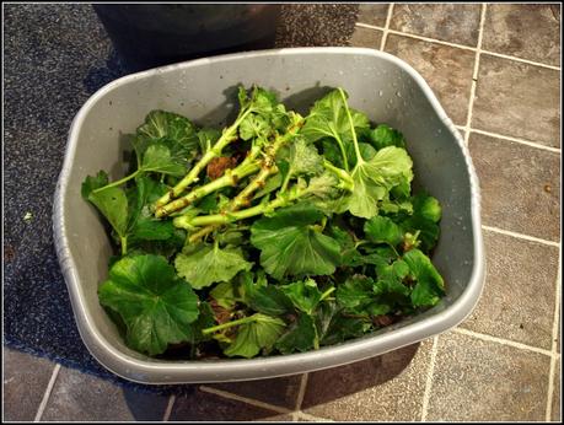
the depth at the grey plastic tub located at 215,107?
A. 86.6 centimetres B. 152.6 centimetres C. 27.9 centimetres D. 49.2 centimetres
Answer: A. 86.6 centimetres
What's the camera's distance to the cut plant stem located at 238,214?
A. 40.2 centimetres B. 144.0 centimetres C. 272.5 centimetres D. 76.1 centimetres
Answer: D. 76.1 centimetres
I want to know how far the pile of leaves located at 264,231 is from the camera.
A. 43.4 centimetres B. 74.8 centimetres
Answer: B. 74.8 centimetres
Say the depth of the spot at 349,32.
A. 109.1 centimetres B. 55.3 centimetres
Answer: A. 109.1 centimetres
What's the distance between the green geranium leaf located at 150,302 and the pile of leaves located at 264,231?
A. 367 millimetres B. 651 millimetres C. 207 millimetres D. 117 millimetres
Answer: D. 117 millimetres
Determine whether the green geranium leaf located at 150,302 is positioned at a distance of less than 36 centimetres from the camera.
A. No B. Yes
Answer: A. No
